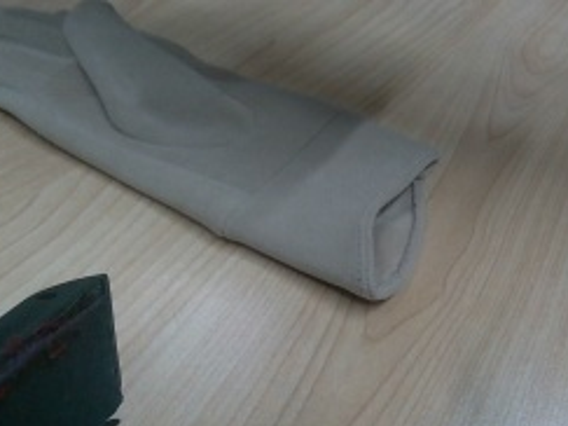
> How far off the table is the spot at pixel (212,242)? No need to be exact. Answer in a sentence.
Relative to the table, the height of the spot at pixel (212,242) is 0 inches.
